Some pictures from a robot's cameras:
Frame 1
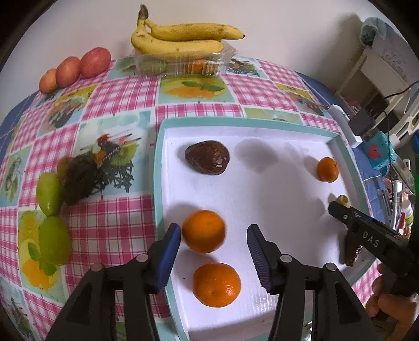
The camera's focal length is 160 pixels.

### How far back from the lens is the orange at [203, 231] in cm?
The distance from the camera to the orange at [203, 231] is 11.1 cm.

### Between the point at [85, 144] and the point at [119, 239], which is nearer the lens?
Of the point at [119, 239] and the point at [85, 144], the camera is closer to the point at [119, 239].

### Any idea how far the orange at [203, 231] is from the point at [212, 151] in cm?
Taking depth into account, the orange at [203, 231] and the point at [212, 151] are 6.9 cm apart.

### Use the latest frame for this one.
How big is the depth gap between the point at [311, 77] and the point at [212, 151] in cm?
The distance from the camera to the point at [311, 77] exceeds that to the point at [212, 151] by 23.7 cm.

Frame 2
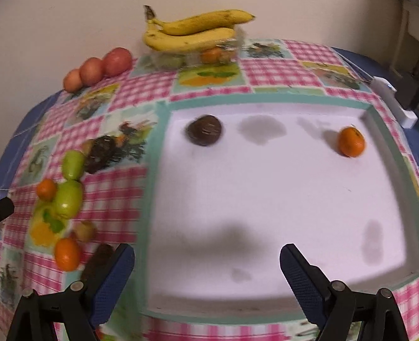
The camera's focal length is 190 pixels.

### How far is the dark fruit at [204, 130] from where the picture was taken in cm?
Seen from the camera, the dark fruit at [204, 130] lies at a depth of 19.1 cm.

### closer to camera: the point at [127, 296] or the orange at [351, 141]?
Between the point at [127, 296] and the orange at [351, 141], the one closer to the camera is the point at [127, 296].

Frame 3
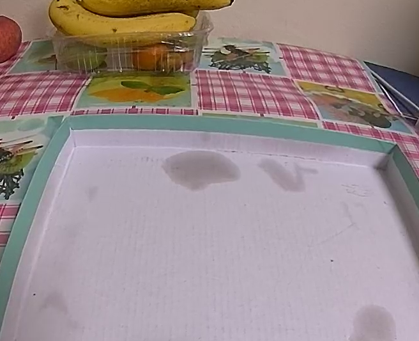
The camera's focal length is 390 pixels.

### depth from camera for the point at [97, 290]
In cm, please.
The depth of the point at [97, 290] is 20.9 cm.

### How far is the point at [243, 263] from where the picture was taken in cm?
The distance from the camera to the point at [243, 263] is 23.4 cm.

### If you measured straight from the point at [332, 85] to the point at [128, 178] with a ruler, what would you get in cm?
The point at [332, 85] and the point at [128, 178] are 30.7 cm apart.

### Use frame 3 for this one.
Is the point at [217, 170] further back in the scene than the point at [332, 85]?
No

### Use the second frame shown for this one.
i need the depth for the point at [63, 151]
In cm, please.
The z-distance from the camera to the point at [63, 151] is 26.7 cm.

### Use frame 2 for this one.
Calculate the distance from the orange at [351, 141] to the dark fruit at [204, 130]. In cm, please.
Between the orange at [351, 141] and the dark fruit at [204, 130], the distance is 15.6 cm.

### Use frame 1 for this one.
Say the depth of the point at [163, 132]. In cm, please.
Seen from the camera, the point at [163, 132] lies at a depth of 14.7 cm.

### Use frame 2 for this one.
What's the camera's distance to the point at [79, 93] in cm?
The point at [79, 93] has a depth from the camera of 38.8 cm.

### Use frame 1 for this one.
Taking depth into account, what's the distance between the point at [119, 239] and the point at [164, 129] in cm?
The distance from the point at [119, 239] to the point at [164, 129] is 11.5 cm.

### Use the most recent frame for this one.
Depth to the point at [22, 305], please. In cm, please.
Looking through the camera, the point at [22, 305] is about 19.5 cm away.

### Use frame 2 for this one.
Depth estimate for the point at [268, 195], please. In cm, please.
Looking through the camera, the point at [268, 195] is about 17.1 cm away.

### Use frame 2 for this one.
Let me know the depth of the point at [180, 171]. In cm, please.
The range from the camera to the point at [180, 171] is 19.9 cm.

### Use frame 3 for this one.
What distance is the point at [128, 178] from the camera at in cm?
The distance between the camera and the point at [128, 178] comes out to 28.5 cm.

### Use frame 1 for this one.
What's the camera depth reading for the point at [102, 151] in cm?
The range from the camera to the point at [102, 151] is 15.4 cm.

